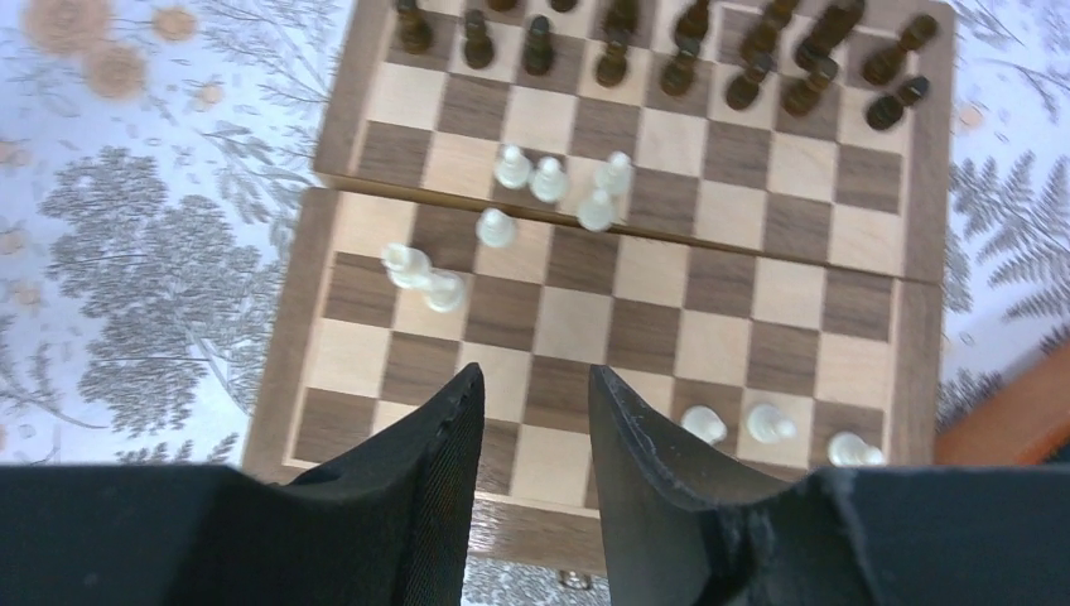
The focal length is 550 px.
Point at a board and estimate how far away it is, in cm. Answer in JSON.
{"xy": [811, 190], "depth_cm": 24.7}
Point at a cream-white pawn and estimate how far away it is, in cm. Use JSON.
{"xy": [514, 164], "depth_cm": 22.5}
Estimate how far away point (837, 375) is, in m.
0.23
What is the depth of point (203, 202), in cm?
26.8
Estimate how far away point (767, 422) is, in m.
0.23
